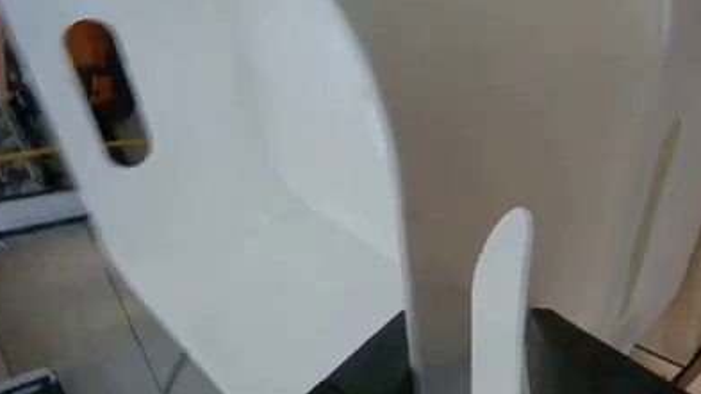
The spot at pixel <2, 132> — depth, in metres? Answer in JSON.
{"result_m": 3.82}
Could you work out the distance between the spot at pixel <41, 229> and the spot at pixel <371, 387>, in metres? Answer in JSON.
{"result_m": 4.05}
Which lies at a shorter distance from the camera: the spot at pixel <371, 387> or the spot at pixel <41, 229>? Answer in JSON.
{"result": "spot at pixel <371, 387>"}
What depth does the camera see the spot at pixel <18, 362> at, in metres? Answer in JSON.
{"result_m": 4.18}
